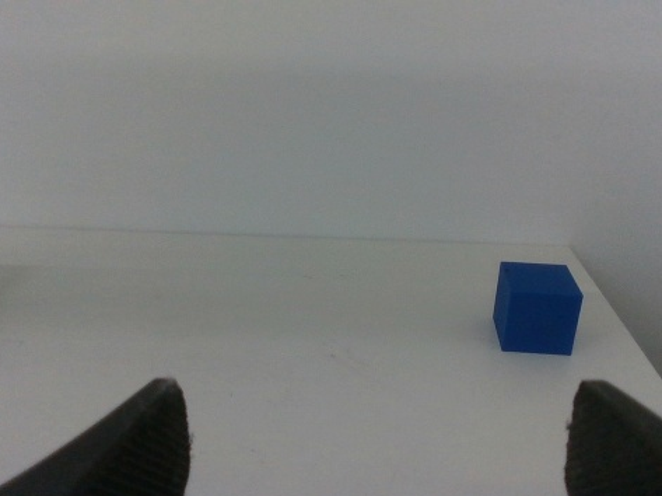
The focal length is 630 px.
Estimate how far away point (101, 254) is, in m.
0.622
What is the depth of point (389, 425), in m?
0.400
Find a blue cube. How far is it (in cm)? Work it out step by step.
Pixel: (539, 293)
Opposite edges: (534, 353), (540, 263)
Apparent span = sqrt((540 - 534)^2 + (353 - 263)^2) = 90 px
True span ≈ 7.2 cm
Distance = focal length * true span / apparent span = 630 * 7.2 / 90 = 50.4 cm
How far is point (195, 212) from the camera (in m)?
0.683
